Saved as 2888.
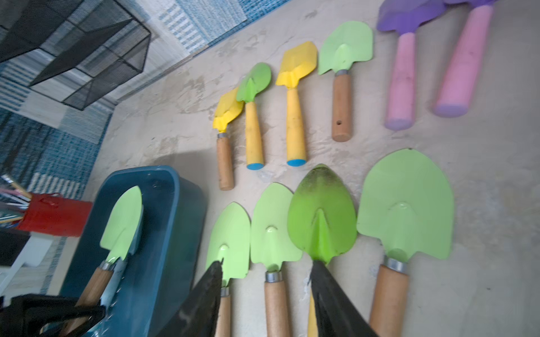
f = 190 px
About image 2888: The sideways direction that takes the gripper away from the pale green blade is left.
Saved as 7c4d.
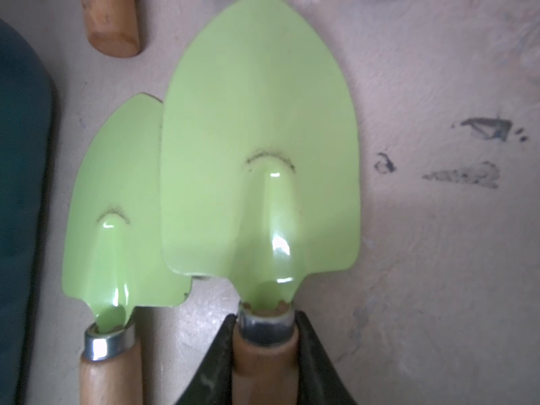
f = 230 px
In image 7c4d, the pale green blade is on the left.
